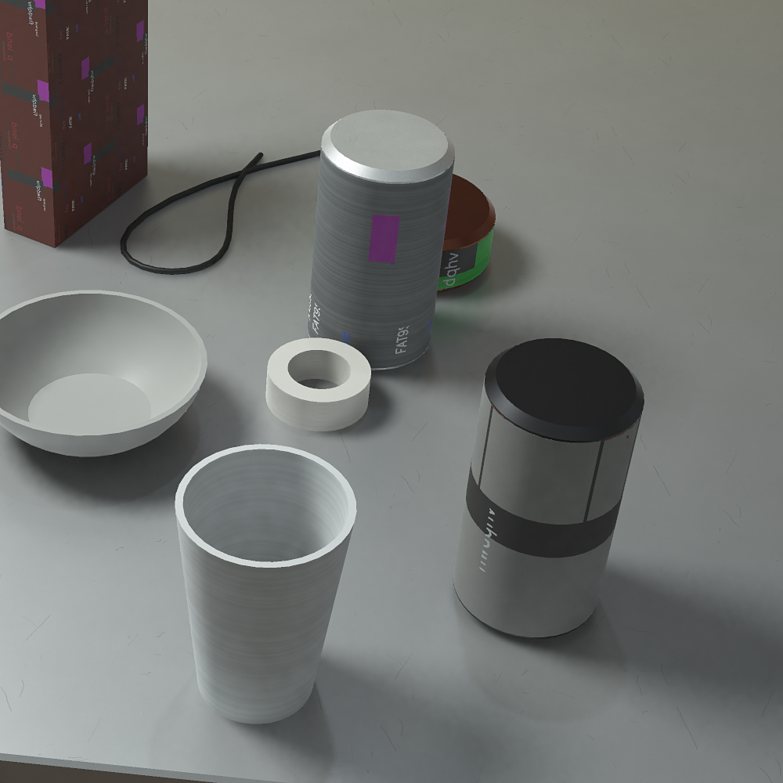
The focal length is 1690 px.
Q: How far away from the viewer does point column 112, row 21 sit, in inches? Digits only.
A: 35.9
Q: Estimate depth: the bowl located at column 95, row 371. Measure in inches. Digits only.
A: 33.6
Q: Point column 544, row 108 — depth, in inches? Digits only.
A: 44.0
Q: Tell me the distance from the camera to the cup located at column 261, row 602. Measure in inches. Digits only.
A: 25.1
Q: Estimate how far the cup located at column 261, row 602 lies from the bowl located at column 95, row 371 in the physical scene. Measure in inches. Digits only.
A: 10.1
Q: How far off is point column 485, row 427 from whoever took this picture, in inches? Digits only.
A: 27.3
